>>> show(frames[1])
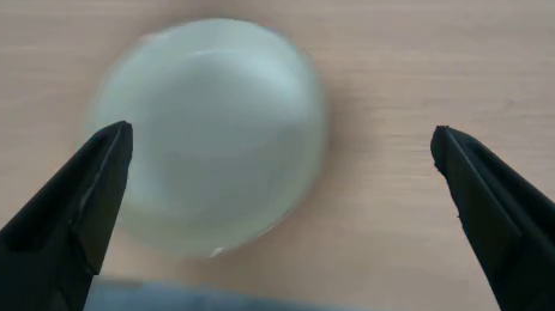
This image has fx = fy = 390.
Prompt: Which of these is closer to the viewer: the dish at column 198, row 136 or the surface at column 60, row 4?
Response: the dish at column 198, row 136

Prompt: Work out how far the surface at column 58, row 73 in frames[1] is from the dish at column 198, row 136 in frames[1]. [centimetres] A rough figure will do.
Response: 13 centimetres

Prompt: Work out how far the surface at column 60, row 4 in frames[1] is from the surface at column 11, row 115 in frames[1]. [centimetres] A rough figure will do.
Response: 10 centimetres

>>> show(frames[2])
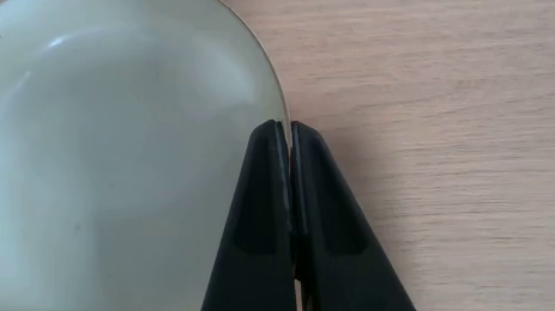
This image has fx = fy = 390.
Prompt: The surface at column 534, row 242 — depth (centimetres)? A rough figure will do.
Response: 14 centimetres

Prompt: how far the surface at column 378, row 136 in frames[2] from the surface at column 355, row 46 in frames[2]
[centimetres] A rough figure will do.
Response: 4 centimetres

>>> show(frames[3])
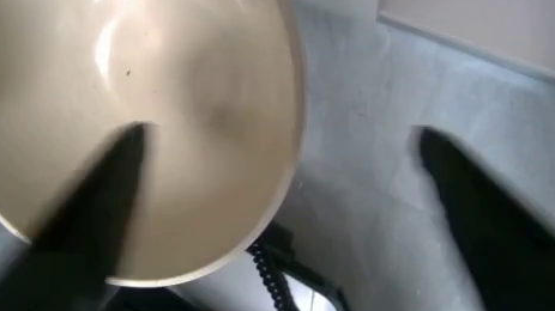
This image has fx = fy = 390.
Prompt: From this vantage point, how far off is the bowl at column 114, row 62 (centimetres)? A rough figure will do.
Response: 20 centimetres

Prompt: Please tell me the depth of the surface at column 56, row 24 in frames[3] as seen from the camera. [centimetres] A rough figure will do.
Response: 19 centimetres

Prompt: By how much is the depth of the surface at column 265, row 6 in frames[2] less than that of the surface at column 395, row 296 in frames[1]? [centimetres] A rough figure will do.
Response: 5 centimetres

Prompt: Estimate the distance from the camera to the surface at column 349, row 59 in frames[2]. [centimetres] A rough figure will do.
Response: 15 centimetres

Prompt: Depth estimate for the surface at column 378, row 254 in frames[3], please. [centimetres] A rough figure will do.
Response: 68 centimetres

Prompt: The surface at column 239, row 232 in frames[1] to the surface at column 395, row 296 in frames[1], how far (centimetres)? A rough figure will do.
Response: 9 centimetres

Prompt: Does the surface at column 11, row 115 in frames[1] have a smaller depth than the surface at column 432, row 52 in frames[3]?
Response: yes

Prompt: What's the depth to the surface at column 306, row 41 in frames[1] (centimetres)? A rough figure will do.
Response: 26 centimetres

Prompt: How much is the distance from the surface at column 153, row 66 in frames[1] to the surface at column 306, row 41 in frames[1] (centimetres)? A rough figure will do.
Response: 10 centimetres

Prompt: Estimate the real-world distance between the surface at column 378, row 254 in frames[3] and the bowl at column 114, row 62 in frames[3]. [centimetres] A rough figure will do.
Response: 58 centimetres

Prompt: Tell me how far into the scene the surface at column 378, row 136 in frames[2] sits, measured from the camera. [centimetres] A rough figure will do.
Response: 15 centimetres

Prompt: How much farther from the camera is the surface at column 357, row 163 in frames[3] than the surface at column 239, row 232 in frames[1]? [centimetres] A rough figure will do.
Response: 48 centimetres

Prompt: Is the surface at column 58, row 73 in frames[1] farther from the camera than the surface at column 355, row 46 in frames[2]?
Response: yes

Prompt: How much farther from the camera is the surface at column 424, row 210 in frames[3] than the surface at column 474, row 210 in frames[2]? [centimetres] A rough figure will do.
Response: 53 centimetres

